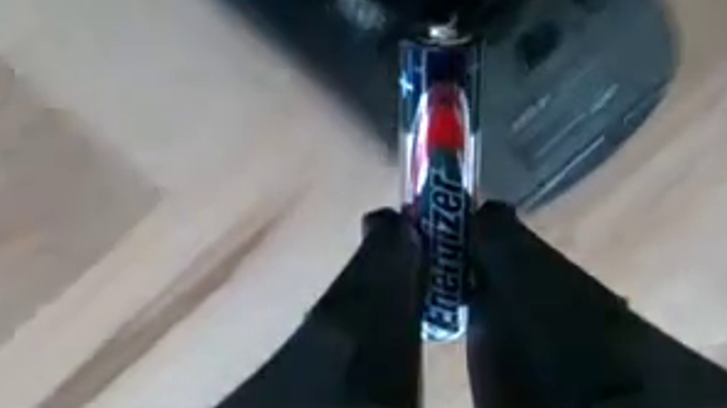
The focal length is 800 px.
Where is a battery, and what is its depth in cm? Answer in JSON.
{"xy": [443, 55], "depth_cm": 9.8}
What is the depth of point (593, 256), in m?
0.20
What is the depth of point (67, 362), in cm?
17.2
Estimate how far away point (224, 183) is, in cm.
16.4
